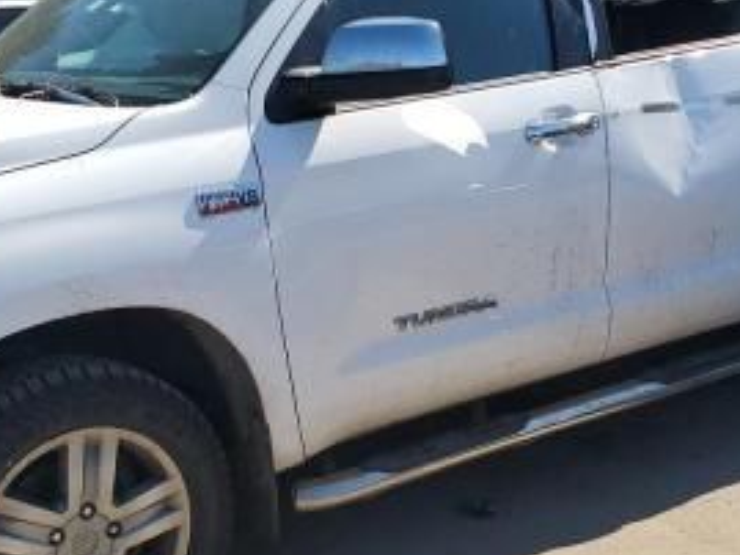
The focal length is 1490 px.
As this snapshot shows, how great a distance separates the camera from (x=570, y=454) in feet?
17.7

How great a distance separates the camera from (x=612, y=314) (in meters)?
4.63

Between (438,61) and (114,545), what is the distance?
152 cm

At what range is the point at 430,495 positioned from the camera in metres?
5.06

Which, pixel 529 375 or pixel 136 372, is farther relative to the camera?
pixel 529 375

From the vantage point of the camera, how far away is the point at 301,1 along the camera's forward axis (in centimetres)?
407

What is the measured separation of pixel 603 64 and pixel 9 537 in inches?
90.2

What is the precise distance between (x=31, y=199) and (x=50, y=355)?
40cm

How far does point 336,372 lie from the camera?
13.2 feet

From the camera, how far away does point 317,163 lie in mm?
3939

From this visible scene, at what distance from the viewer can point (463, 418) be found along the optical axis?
453 cm

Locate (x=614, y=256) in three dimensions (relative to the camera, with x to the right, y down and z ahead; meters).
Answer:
(0.76, -0.06, 4.59)

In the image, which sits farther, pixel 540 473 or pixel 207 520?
pixel 540 473

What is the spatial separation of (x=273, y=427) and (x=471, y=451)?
66 centimetres

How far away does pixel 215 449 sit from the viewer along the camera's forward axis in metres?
3.86

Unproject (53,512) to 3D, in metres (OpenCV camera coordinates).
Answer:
(-0.78, 0.58, 3.64)

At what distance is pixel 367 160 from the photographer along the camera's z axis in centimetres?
402

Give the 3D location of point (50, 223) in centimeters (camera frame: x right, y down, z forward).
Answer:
(-76, -13, 354)

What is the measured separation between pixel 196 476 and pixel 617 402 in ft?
4.95

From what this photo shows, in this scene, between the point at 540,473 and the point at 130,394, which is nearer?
the point at 130,394

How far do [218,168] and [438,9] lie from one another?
99cm
